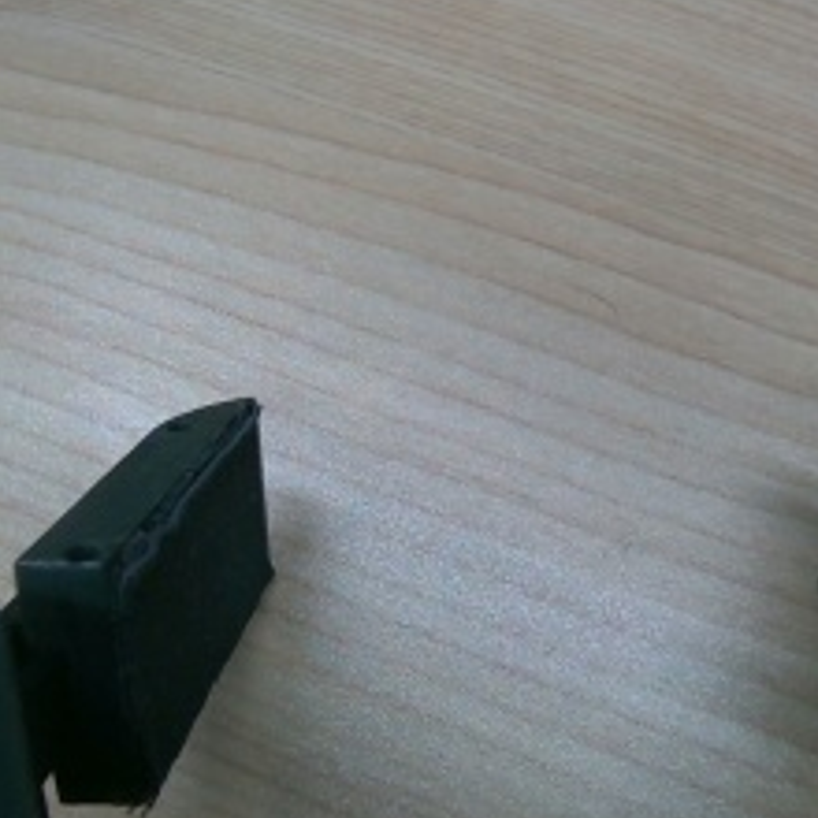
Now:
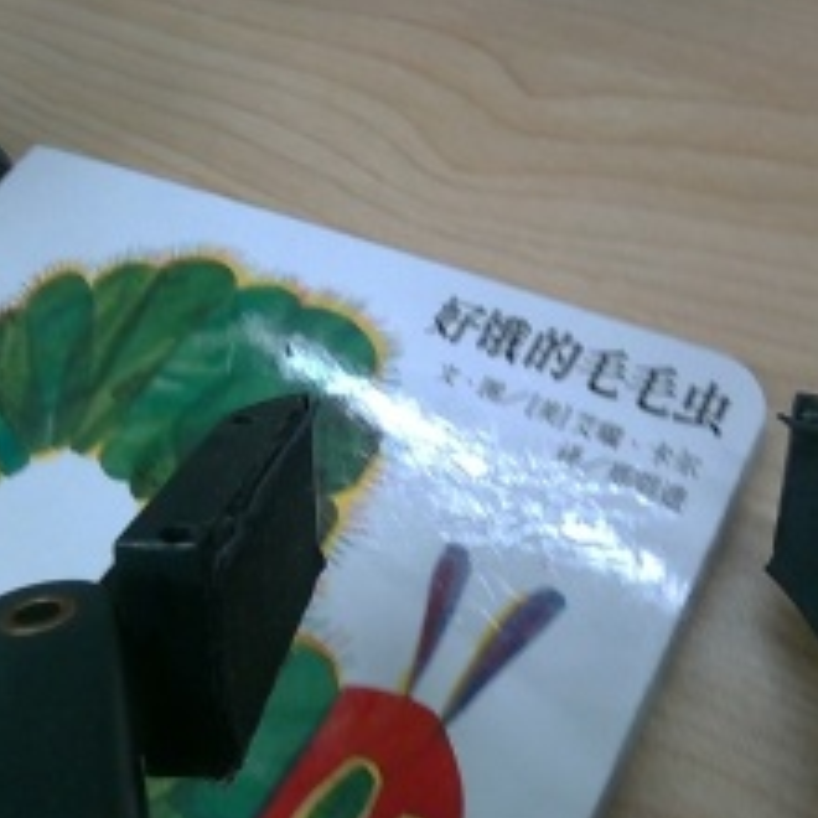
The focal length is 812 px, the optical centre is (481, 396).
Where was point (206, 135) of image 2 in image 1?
out of view
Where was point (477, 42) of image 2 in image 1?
out of view
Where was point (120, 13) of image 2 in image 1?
out of view
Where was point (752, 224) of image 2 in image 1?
out of view
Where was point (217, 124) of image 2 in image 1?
out of view
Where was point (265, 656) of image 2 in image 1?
on the gripper
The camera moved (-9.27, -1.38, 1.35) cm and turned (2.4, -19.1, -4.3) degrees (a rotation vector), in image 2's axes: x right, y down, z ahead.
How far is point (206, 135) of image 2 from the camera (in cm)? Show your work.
In image 1: out of view, so can't triangulate
Depth: about 20.5 cm
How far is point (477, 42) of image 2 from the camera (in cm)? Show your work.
In image 1: out of view, so can't triangulate
Depth: about 19.4 cm
